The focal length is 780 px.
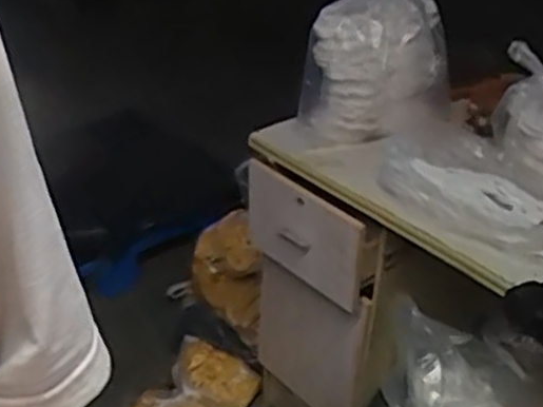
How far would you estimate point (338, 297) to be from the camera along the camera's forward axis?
1.36 meters

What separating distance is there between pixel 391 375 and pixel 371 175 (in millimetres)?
421

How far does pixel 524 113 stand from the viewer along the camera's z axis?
137.6cm

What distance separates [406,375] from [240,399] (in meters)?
0.56

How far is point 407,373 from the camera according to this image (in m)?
1.44

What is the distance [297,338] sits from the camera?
5.496 feet

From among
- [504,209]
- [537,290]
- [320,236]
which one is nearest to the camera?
[537,290]

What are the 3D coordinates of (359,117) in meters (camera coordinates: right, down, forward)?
(0.159, -0.155, 1.413)

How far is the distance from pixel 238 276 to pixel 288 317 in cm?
31.1

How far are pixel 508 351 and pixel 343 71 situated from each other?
583mm

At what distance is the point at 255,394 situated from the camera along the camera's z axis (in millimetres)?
1866

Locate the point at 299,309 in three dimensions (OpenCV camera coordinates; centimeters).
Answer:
(6.1, 22.5, 164.2)

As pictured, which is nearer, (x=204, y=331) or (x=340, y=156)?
(x=340, y=156)

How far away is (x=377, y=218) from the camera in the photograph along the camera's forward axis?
1.29 meters

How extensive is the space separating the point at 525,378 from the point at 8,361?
1.16 metres

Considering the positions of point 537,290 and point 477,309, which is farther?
point 477,309

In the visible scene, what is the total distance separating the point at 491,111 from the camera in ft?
4.86

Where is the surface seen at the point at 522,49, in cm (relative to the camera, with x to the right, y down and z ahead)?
(44.1, -27.1, 137.0)

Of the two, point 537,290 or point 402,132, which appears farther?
point 402,132

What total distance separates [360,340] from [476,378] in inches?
9.46

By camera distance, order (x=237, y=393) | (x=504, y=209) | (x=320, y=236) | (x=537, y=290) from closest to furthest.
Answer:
1. (x=537, y=290)
2. (x=504, y=209)
3. (x=320, y=236)
4. (x=237, y=393)

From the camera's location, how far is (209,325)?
1.98m

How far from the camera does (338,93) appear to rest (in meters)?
1.40
